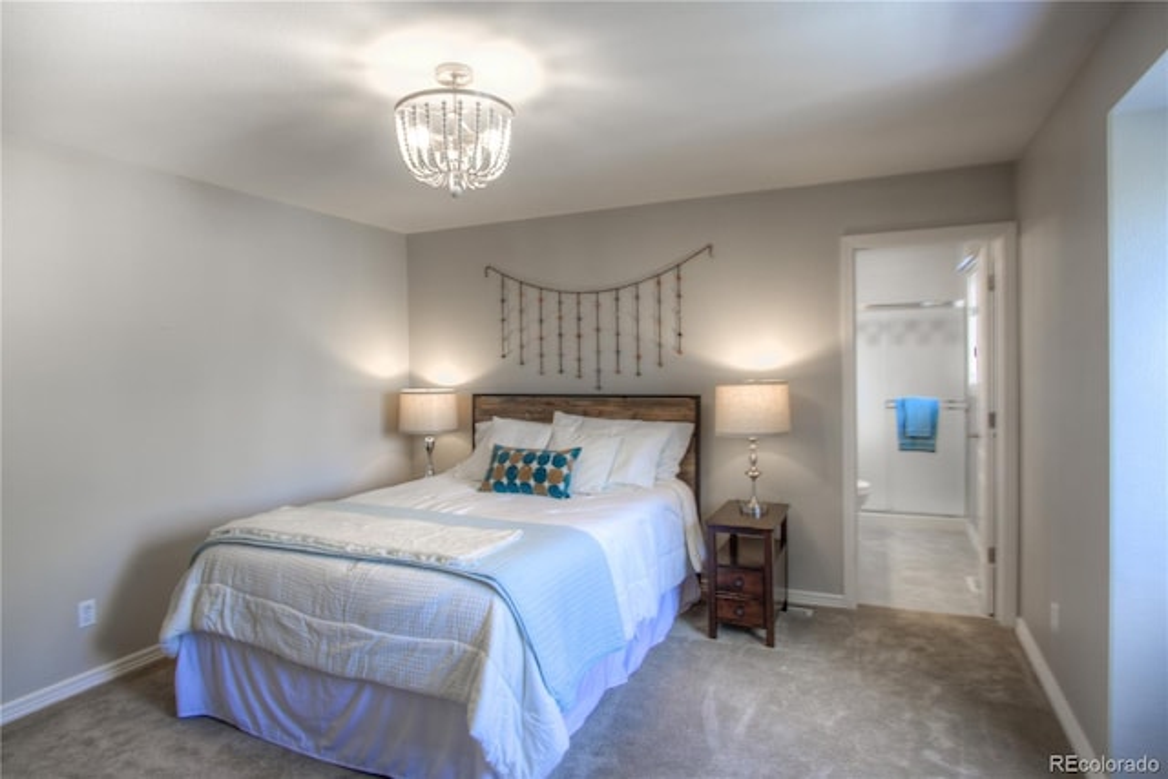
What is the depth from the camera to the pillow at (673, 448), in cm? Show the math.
Edges: (681, 422), (669, 479)
Real span across the line of sight ≈ 33.8 cm
Span in pixels = √((681 − 669)² + (479 − 422)²) = 58 px
Focal length ≈ 660 px
Distance from the camera = focal length × real span ÷ span in pixels = 660 × 33.8 ÷ 58 = 384.6 cm
